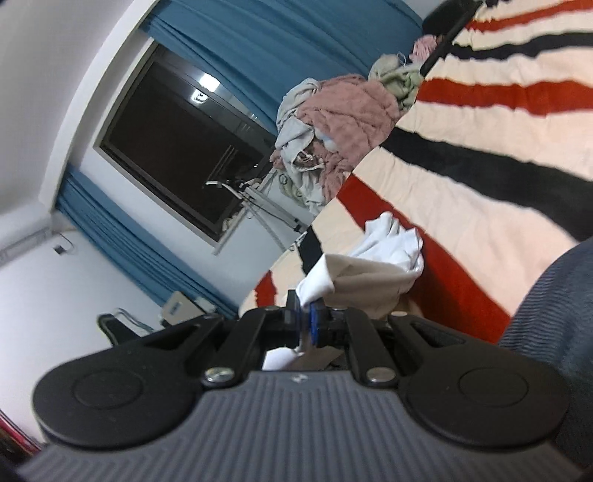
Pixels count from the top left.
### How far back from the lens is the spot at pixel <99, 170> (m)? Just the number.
1.84

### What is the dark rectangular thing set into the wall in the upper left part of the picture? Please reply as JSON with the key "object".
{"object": "window"}

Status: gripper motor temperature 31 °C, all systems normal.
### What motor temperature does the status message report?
31 °C

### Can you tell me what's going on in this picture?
A tilted view from a black gripper holding or hovering near a crumpled pale cloth, with a striped bed or couch, a pile of fabrics, and a dark window with blue curtains beyond.

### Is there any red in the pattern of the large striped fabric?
Yes, red stripes.

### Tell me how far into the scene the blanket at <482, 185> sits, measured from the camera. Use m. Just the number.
0.34

